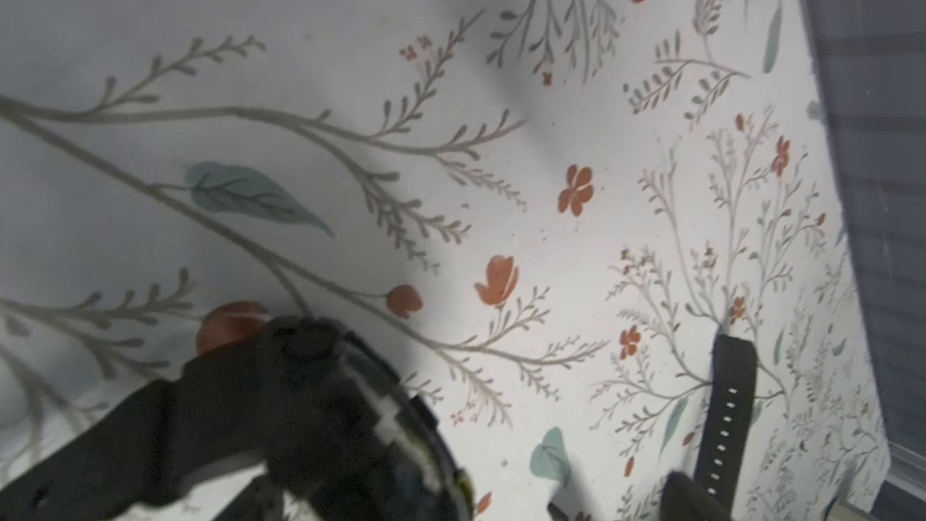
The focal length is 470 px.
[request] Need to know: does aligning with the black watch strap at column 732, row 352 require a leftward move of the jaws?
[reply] no
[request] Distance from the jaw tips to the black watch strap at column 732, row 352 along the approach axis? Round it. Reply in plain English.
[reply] Moving straight along its axis, the tool tip reaches the level of the black watch strap at column 732, row 352 after 0.12 m.
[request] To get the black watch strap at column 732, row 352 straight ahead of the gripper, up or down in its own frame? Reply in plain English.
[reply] To aim directly at the black watch strap at column 732, row 352, the end effector must shift, in its own frame, down.
